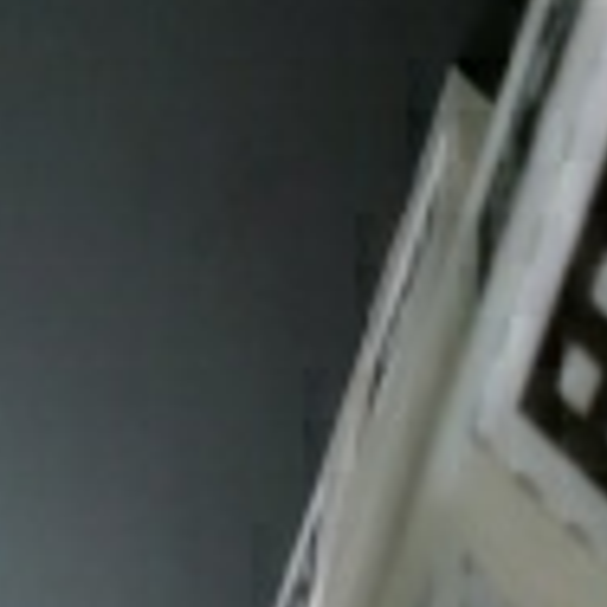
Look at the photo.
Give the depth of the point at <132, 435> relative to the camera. 7.2 inches.
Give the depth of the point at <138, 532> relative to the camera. 7.3 inches.
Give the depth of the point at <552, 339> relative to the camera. 2.9 inches.
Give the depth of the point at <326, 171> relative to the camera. 6.6 inches.
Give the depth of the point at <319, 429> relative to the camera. 6.9 inches.
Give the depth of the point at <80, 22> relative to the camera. 6.7 inches.
